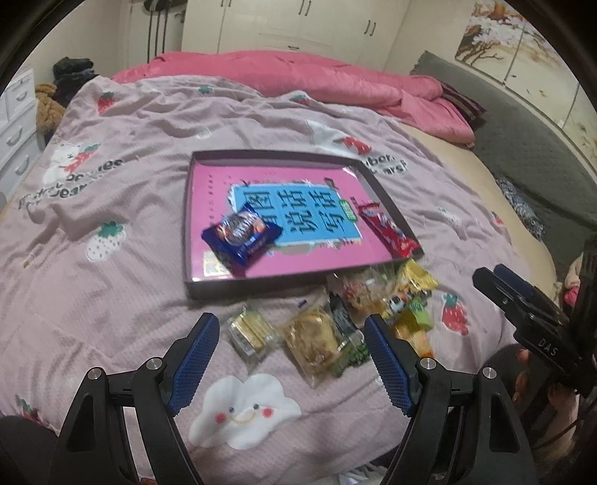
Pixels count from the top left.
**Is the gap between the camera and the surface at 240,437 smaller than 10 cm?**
no

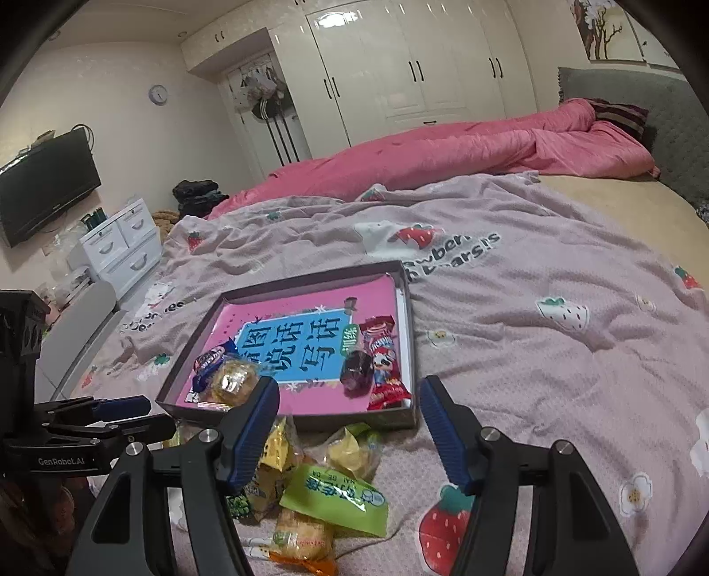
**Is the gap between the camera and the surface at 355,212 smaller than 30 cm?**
no

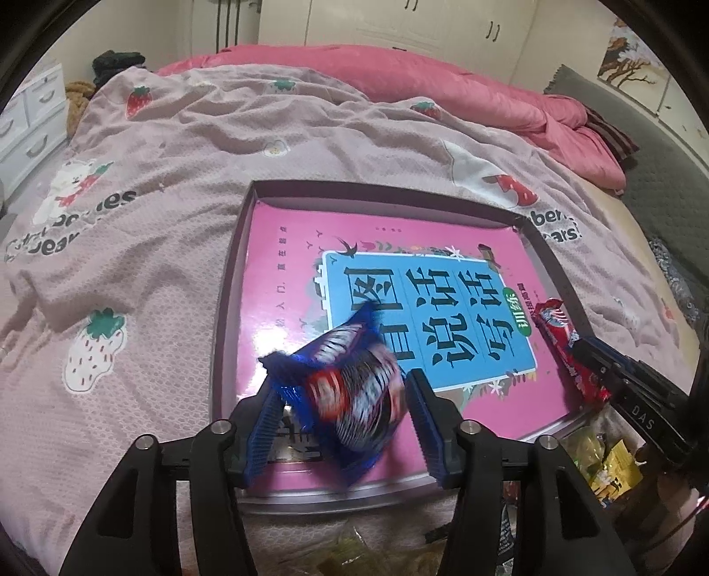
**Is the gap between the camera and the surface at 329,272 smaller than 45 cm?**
yes

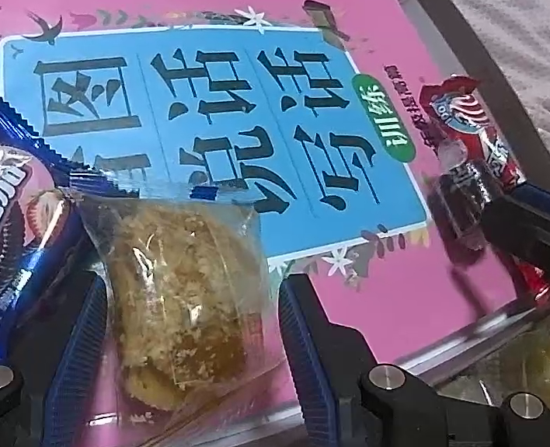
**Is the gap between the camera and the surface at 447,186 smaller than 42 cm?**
yes

